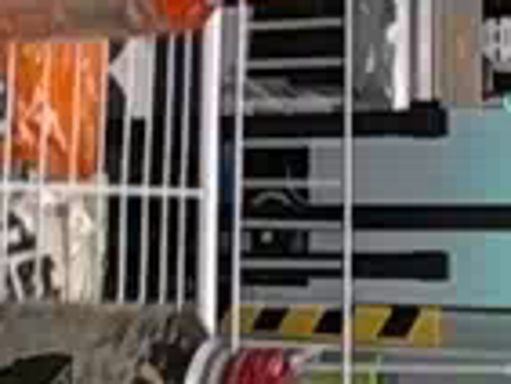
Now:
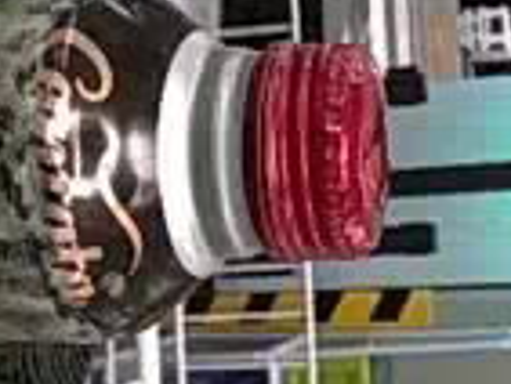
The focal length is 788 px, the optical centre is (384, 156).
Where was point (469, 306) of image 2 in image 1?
[476, 326]
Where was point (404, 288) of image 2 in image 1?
[414, 306]
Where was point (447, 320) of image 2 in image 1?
[453, 340]
